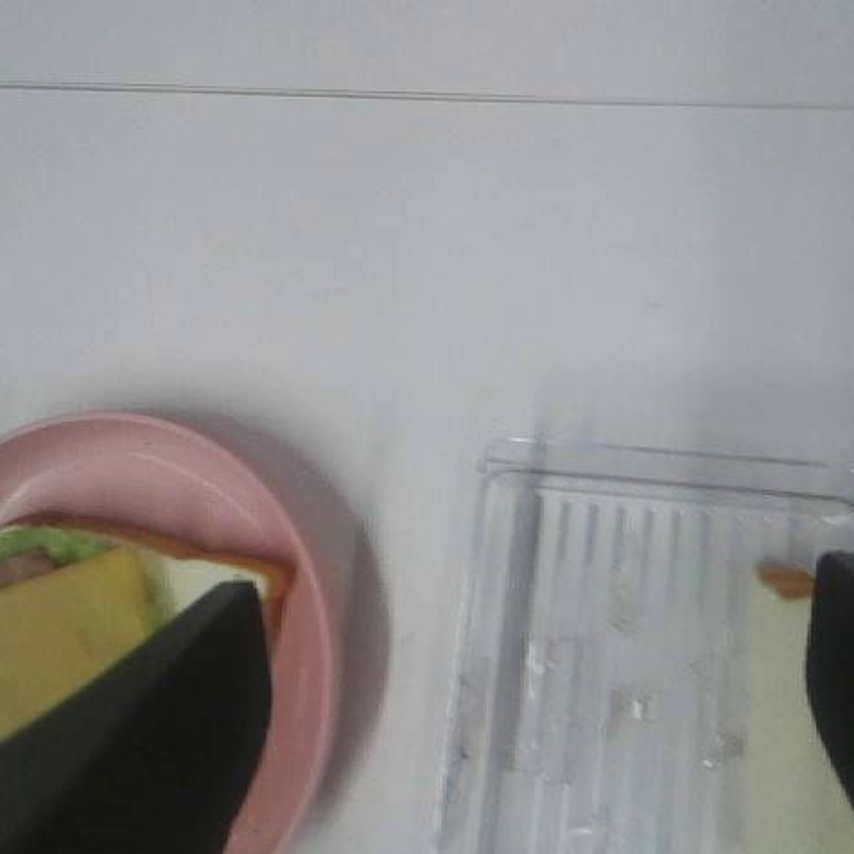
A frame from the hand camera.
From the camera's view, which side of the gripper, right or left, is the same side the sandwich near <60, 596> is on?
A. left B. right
A
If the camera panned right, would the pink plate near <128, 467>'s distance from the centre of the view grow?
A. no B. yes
B
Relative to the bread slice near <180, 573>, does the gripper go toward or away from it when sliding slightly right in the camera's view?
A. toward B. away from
B
